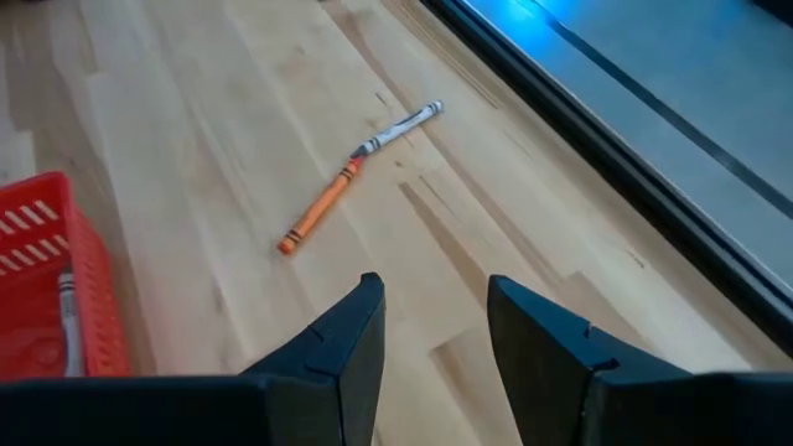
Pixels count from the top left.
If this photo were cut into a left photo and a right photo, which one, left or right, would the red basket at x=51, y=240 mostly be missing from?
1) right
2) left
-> 1
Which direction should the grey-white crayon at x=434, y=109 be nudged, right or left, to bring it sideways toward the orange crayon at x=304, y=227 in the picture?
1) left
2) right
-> 1
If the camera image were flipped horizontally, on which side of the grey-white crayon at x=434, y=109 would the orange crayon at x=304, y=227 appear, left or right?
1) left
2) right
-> 2
